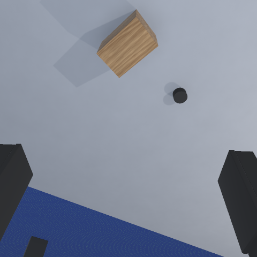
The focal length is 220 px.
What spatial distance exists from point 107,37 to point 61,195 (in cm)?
52.1

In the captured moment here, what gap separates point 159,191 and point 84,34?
19.58 inches

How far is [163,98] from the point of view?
49.4cm

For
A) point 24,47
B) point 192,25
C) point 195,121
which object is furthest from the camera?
point 195,121

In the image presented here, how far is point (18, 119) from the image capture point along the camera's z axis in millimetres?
543

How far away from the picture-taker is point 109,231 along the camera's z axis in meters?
2.143

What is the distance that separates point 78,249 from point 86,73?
7.974 ft

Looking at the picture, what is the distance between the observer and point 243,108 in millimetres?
502

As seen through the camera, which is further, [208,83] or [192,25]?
[208,83]

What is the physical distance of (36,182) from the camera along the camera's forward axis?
683 millimetres

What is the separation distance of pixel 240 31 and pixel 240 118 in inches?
7.84

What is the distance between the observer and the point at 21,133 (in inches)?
22.41

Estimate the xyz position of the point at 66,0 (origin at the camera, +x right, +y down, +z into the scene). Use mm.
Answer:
(-107, -223, 386)

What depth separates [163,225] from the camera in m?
0.805

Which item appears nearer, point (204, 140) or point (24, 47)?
point (24, 47)

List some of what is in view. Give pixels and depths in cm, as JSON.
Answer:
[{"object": "block", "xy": [127, 44], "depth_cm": 36.0}, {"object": "cap", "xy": [180, 95], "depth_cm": 46.8}]

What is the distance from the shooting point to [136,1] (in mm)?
383

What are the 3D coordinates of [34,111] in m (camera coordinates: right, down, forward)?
(-0.224, -0.040, 0.528)
